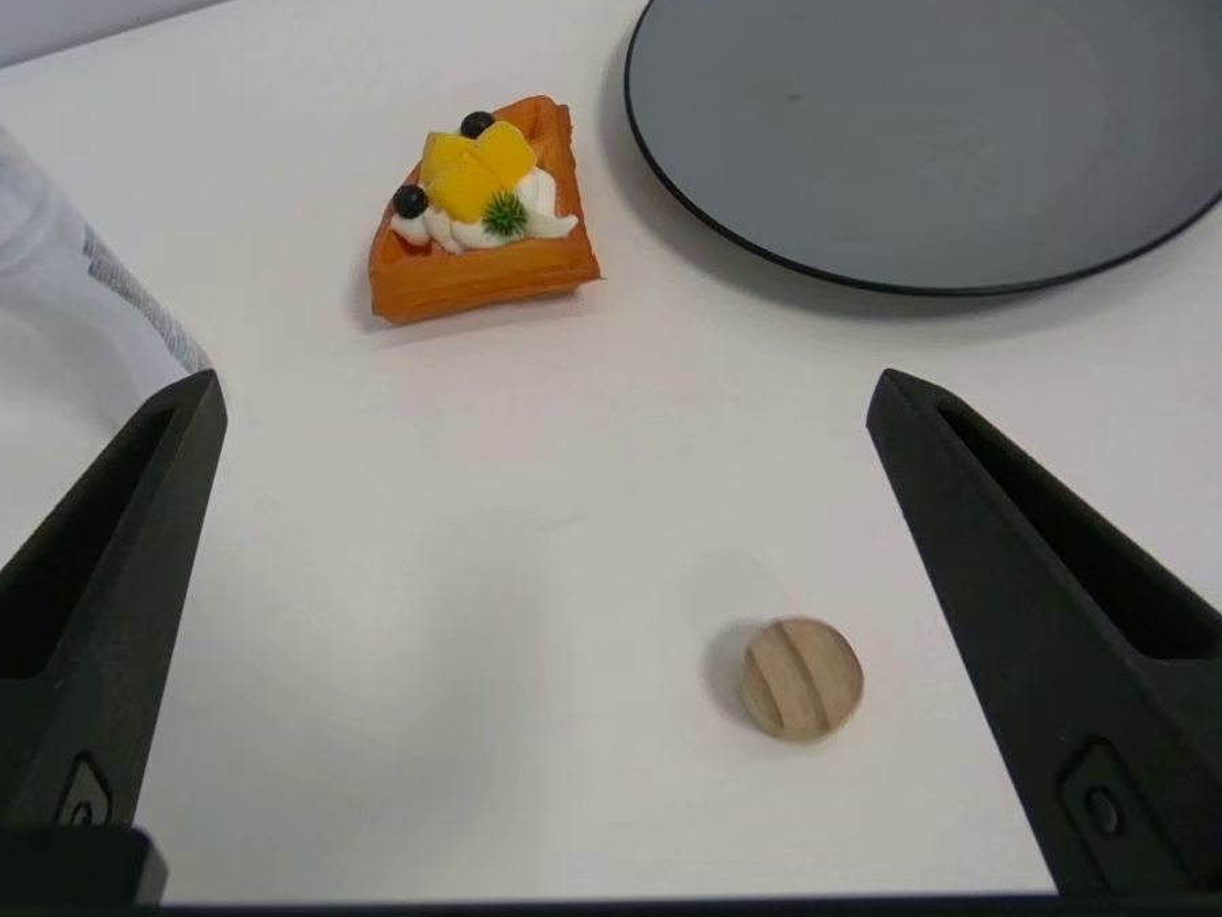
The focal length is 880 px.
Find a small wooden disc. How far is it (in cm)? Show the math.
Position in the image: (802, 687)
Opposite edges: (802, 618), (802, 742)
Span in the image = 742 − 618 = 124 px
Actual span ≈ 3.3 cm
Depth = focal length × actual span ÷ span in the image = 880 × 3.3 ÷ 124 = 23.4 cm
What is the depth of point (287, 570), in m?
0.308
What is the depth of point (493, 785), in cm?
26.2
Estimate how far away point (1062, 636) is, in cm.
8.2
